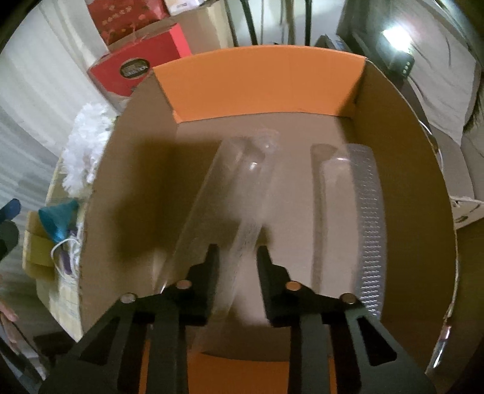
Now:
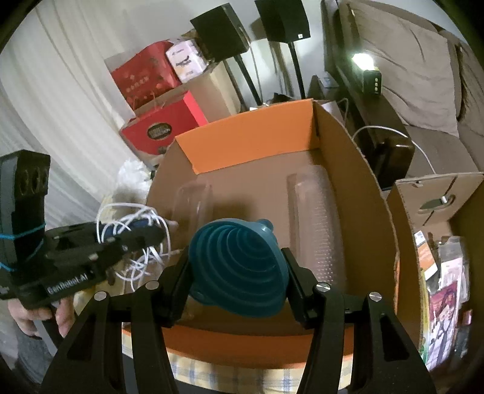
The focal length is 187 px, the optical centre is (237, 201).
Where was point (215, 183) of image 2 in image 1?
[205, 138]
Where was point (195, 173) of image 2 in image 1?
[176, 121]
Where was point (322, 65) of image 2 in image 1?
[335, 28]
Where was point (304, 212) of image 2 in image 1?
[334, 202]
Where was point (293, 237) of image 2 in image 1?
[319, 237]
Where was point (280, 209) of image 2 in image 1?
[302, 192]
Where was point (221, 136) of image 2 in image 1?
[225, 71]
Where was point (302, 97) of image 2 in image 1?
hidden
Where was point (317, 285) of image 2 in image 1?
on the gripper
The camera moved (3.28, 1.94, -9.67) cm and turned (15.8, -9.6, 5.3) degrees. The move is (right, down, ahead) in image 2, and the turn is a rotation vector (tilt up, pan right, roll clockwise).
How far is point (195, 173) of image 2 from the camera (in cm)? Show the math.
Match in image 1: (176, 121)
Lens distortion: too large to triangulate
Depth by eye ≈ 34.9 cm
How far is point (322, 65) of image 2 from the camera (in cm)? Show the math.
Match in image 1: (335, 28)
Lens distortion: too large to triangulate
Depth by eye ≈ 70.7 cm
